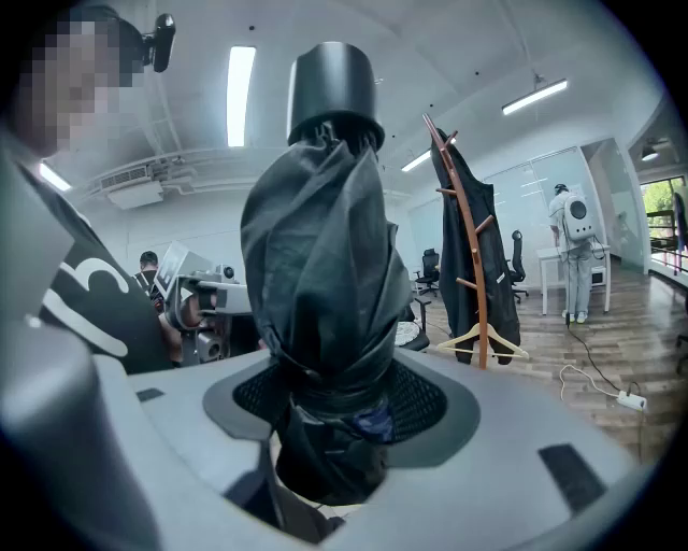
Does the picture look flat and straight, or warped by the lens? Warped, with a fisheye look and dark corners
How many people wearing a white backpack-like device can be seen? Just one
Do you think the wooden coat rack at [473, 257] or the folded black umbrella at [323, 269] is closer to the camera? folded black umbrella
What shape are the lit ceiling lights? They are long, narrow rectangles.
